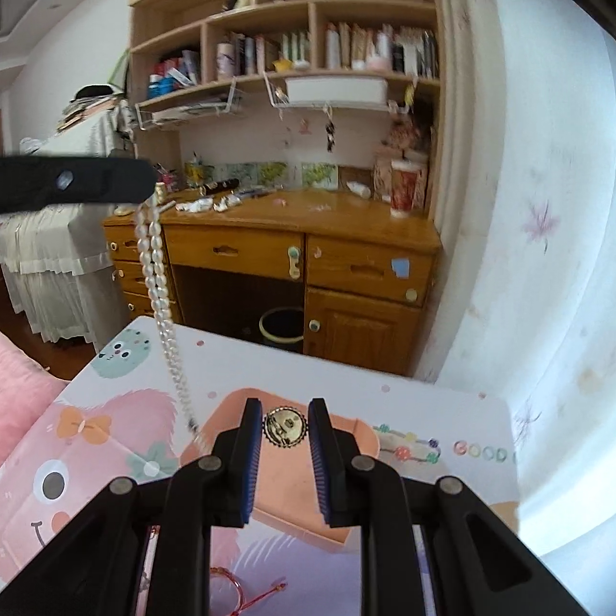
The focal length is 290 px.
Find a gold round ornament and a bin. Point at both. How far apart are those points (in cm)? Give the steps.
Gold round ornament: pixel (284, 426), depth ≈ 13.2 cm
Bin: pixel (280, 326), depth ≈ 123.8 cm
Offset in the image plane ≈ 6.2 cm
Depth offset = 123.8 - 13.2 = 110.6 cm
Distance = √(offset in the image plane² + depth offset²) = √(6.2² + 110.6²) = 110.8 cm
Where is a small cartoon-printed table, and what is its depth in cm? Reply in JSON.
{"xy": [91, 431], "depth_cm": 32.2}
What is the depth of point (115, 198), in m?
0.08
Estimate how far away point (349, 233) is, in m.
0.68
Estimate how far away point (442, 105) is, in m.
0.56
